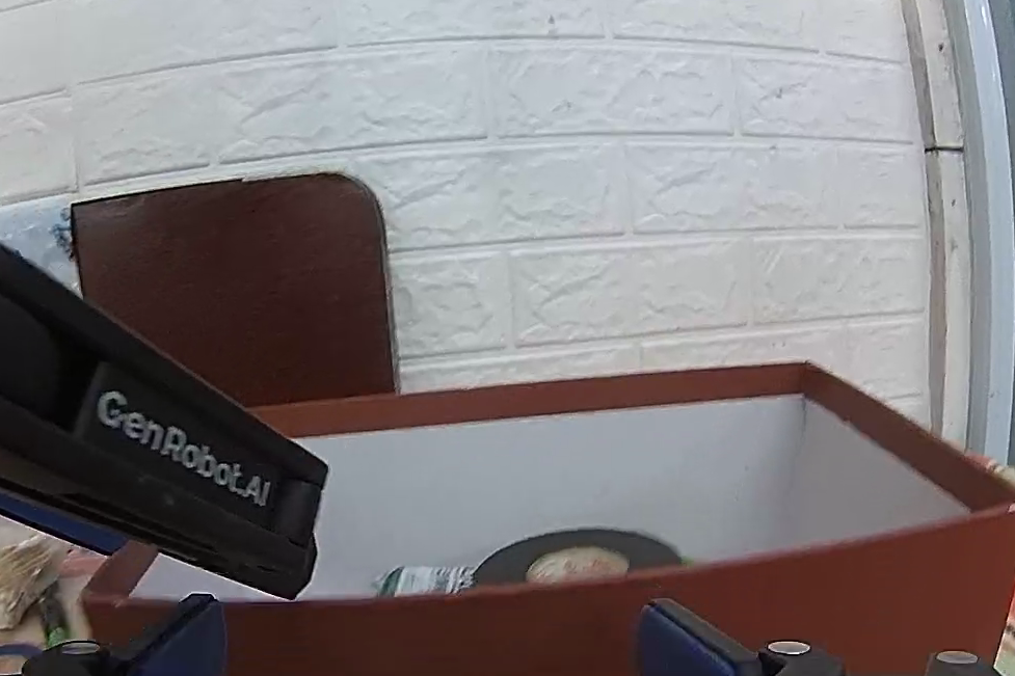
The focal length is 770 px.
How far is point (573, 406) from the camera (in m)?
0.357
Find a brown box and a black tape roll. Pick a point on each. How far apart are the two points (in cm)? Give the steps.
Brown box: at (823, 518), depth ≈ 32.3 cm
Black tape roll: at (610, 551), depth ≈ 27.8 cm
Gap across the image ≈ 11.3 cm
Depth gap = 32.3 - 27.8 = 4.5 cm
Straight-line distance = √(gap across the image² + depth gap²) = √(11.3² + 4.5²) = 12.2 cm
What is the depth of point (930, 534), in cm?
17.6
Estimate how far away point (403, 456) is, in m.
0.362
